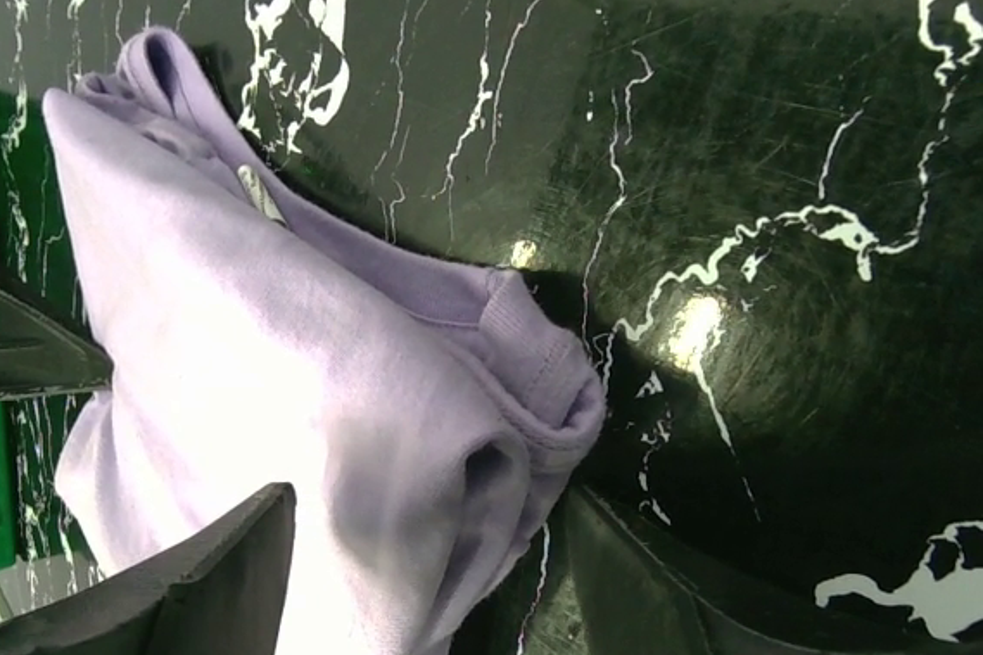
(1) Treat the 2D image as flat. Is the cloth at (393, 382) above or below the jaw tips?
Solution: Above.
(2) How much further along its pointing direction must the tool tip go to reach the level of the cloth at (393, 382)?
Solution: 10 mm.
